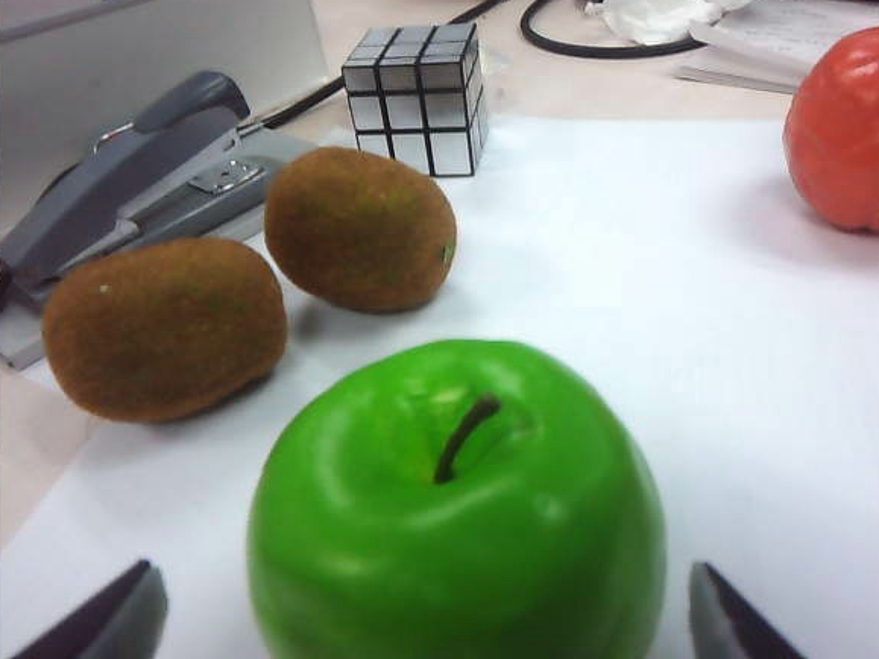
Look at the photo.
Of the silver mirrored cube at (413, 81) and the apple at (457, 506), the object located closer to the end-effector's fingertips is the apple.
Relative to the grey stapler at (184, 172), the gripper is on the right.
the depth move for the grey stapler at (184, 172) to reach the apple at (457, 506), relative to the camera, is closer
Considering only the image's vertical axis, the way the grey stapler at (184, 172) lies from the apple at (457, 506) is up.
